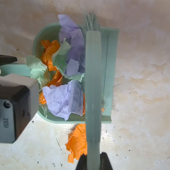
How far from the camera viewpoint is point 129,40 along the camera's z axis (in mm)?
238

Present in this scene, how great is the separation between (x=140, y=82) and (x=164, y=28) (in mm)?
98

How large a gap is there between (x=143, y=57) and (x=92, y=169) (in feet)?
0.703

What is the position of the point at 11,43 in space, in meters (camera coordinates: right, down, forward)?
(-0.127, -0.068, 0.246)

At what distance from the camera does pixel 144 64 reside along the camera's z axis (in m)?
0.242

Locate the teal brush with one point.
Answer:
(93, 85)

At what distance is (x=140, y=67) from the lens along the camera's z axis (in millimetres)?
243

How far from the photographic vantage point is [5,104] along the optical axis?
8.9 cm

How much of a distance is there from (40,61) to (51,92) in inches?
1.69

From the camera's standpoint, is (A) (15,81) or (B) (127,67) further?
(B) (127,67)

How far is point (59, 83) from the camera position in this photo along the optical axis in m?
0.198

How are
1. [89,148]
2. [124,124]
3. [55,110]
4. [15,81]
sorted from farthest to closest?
[124,124] > [55,110] > [15,81] > [89,148]

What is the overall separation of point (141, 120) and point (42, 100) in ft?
0.600

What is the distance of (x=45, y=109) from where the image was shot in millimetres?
212

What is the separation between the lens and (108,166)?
0.256 feet

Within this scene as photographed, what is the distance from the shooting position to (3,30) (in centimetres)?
24.4

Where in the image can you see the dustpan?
[111,72]

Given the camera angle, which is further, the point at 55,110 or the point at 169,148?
the point at 169,148

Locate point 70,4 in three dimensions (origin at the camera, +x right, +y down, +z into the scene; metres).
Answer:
(-0.023, -0.129, 0.234)
